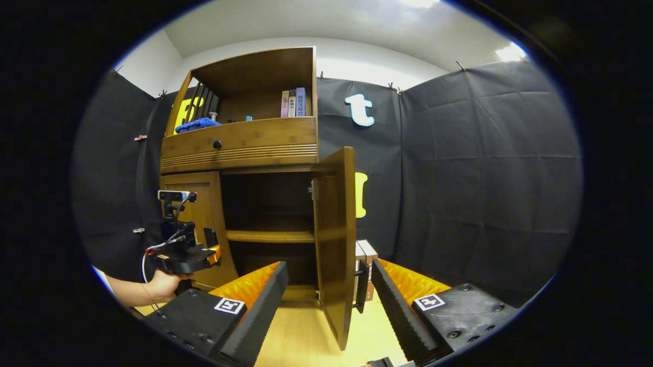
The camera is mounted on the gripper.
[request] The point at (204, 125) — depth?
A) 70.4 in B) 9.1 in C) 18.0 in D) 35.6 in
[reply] C)
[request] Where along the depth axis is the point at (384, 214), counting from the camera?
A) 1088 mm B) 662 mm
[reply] A)
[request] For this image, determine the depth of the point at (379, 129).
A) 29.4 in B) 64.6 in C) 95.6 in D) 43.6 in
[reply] D)
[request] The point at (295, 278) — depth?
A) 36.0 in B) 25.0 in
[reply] B)
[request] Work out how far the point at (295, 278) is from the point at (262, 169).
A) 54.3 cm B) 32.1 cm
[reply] A)
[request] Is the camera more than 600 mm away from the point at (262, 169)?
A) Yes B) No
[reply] B)
